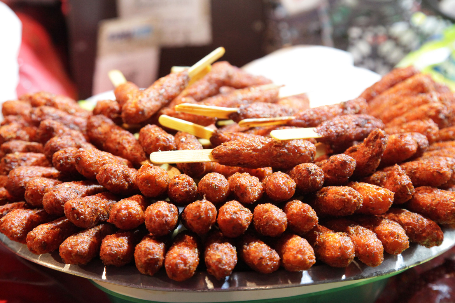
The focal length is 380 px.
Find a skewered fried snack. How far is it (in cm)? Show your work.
Pixel: (385, 232)
Edges: (355, 216), (407, 247)
Size in the image = sqrt((407 - 355)**2 + (247 - 216)**2) = 61 px
Actual size ~ 4.8 cm
Distance from the camera = focal length * actual size / size in the image = 380 * 4.8 / 61 = 29.9 cm
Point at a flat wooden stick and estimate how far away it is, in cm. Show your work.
Pixel: (186, 126)
Edges: (158, 118), (212, 134)
Size in the image = sqrt((212 - 158)**2 + (134 - 118)**2) = 56 px
Actual size ~ 5.4 cm
Distance from the camera = focal length * actual size / size in the image = 380 * 5.4 / 56 = 36.6 cm
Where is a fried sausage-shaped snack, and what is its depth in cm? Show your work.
Pixel: (264, 153)
Edges: (211, 154), (315, 152)
Size in the image = sqrt((315 - 211)**2 + (154 - 152)**2) = 104 px
Actual size ~ 8.8 cm
Distance from the camera = focal length * actual size / size in the image = 380 * 8.8 / 104 = 32.2 cm
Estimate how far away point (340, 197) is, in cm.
29.6
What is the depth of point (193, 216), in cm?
28.1
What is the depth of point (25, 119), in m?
0.434
